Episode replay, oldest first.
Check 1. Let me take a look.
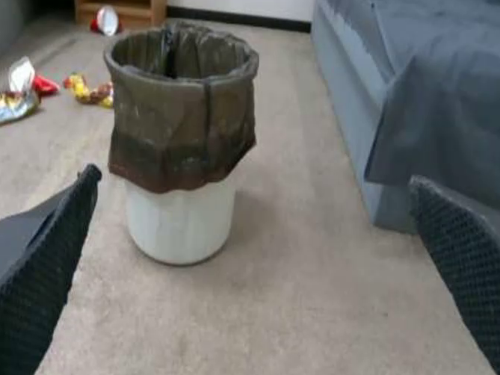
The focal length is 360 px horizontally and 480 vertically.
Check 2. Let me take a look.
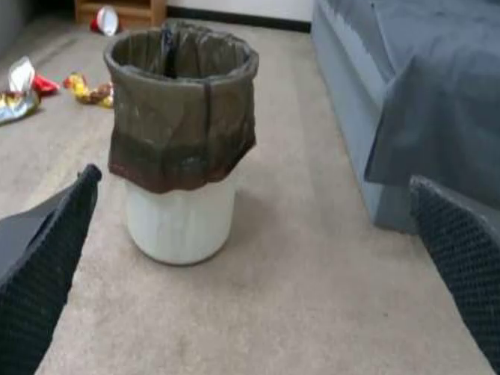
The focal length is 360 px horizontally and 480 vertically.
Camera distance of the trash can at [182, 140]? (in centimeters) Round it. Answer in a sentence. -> Measured from the camera, the trash can at [182, 140] is 51 centimetres away.
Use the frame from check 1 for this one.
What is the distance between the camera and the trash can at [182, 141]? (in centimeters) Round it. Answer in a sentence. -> The trash can at [182, 141] sits 51 centimetres from the camera.
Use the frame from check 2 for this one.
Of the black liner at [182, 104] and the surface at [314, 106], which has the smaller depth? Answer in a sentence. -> Between the black liner at [182, 104] and the surface at [314, 106], the one that comes first in depth is the black liner at [182, 104].
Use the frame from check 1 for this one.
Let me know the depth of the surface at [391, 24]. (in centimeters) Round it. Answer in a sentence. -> Judging by eye, the surface at [391, 24] is 73 centimetres from the camera.
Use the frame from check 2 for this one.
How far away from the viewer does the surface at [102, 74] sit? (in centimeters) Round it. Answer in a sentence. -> Judging by eye, the surface at [102, 74] is 121 centimetres from the camera.
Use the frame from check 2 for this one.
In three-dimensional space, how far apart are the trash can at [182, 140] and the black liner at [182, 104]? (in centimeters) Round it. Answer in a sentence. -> A string stretched from the trash can at [182, 140] to the black liner at [182, 104] would measure 4 centimetres.
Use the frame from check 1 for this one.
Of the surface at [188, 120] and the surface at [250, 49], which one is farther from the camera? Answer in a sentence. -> Of the surface at [250, 49] and the surface at [188, 120], the one sitting further away is the surface at [250, 49].
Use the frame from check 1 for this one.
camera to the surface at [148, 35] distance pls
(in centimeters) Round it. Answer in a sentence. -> The surface at [148, 35] has a depth from the camera of 64 centimetres.
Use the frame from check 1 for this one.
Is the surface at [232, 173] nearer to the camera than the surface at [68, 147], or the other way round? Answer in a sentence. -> Comparing the surface at [68, 147] and the surface at [232, 173], the smaller distance from the camera belongs to the surface at [232, 173].
